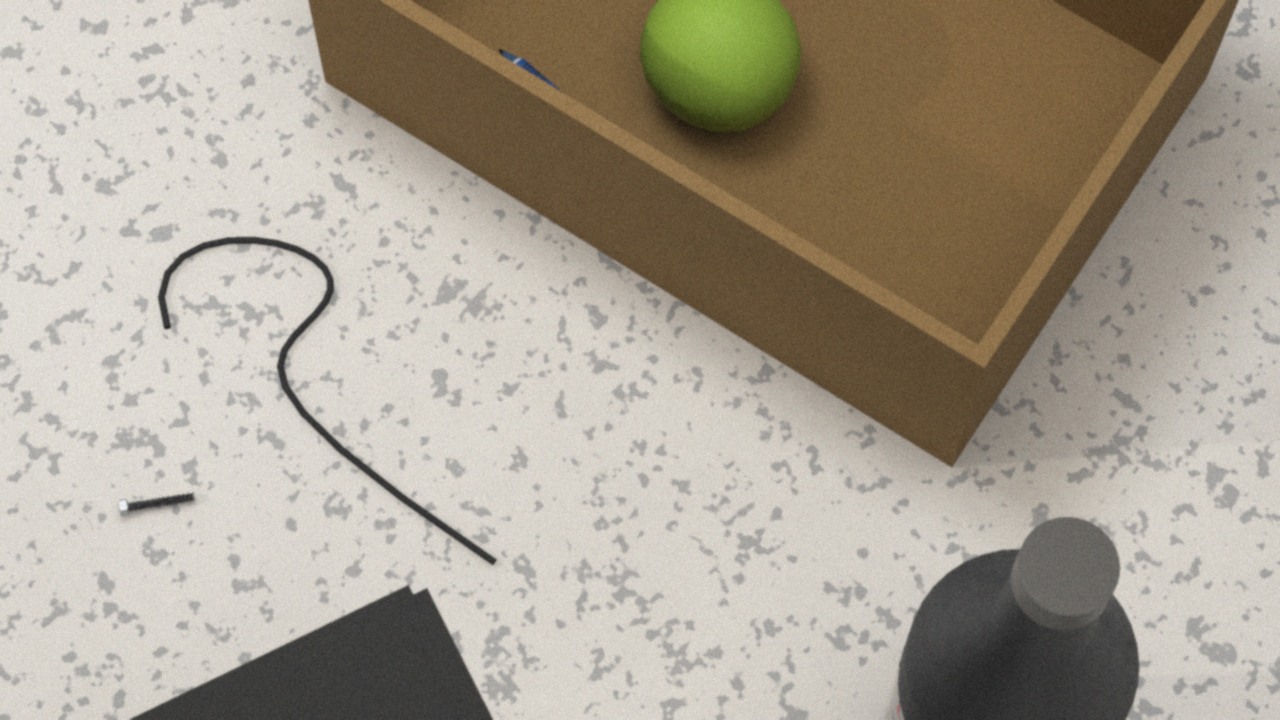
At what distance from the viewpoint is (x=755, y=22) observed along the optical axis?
127.0 centimetres

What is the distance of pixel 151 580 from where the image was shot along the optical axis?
1.262 m

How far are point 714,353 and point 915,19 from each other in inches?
6.57

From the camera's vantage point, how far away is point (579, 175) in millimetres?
1245

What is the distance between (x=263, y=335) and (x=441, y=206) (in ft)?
0.292

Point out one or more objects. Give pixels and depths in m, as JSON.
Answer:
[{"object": "bolt", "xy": [153, 502], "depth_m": 1.267}]

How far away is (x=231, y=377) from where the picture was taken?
1.289 metres

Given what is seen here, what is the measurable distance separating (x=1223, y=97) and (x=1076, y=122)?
62 millimetres

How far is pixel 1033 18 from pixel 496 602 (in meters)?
0.329

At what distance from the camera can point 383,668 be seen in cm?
97.2

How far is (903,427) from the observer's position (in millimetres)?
1272

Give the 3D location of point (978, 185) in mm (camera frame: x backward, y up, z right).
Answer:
(-1315, 70, 137)

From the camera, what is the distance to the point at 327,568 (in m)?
1.264

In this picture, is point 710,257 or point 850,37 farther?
point 850,37

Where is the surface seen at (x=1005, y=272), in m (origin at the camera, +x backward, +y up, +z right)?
(-1.302, 0.035, 0.146)

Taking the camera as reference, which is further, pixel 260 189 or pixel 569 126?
pixel 260 189

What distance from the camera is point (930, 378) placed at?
1207 millimetres
